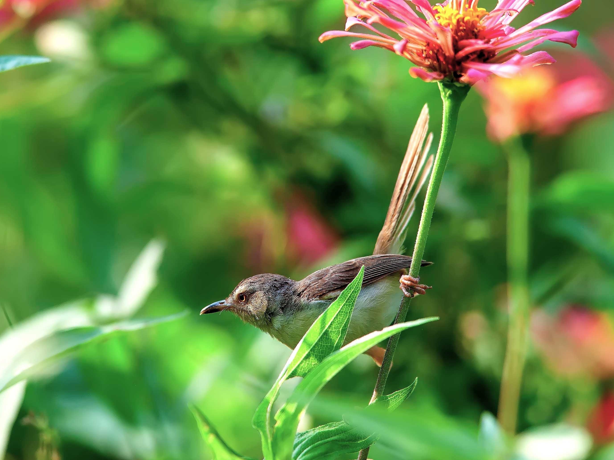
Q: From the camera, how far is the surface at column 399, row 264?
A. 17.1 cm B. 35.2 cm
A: B
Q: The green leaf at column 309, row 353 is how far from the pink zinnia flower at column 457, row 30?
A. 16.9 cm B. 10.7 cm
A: B
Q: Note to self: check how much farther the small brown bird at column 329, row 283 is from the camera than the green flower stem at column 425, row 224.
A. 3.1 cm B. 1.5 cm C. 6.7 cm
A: C
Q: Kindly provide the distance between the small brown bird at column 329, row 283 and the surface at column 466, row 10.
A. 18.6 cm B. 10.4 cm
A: B
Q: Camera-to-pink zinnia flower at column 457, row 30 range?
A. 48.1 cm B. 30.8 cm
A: B
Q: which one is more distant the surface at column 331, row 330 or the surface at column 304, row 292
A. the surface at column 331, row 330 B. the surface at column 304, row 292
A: B
